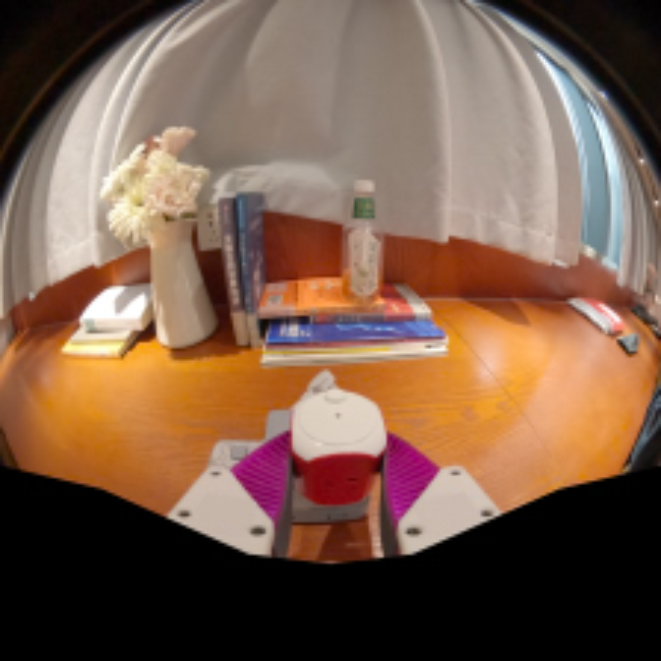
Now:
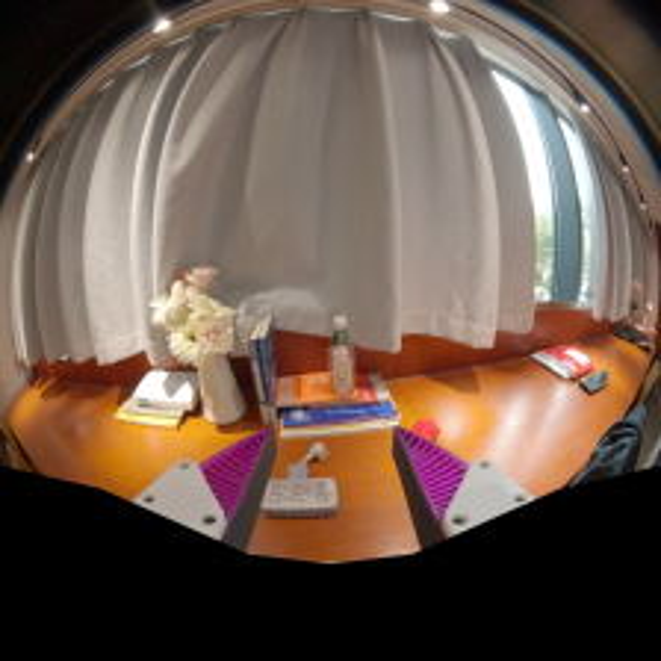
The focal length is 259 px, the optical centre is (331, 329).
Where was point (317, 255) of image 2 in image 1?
[331, 121]
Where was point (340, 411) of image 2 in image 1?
[358, 327]
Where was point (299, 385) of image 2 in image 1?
[296, 290]
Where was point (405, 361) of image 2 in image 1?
[439, 276]
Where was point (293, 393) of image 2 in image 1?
[286, 299]
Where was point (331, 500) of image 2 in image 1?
hidden
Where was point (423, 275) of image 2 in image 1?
[466, 166]
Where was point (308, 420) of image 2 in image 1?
[307, 338]
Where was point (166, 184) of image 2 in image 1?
[155, 57]
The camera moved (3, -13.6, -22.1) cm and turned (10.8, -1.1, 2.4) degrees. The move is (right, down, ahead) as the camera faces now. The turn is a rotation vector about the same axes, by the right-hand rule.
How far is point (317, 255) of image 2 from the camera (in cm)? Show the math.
Match in image 1: (331, 121)
Lens distortion: too large to triangulate
Depth ≈ 68.7 cm
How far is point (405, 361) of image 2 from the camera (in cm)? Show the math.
Match in image 1: (439, 276)
Lens distortion: too large to triangulate
Depth ≈ 80.4 cm
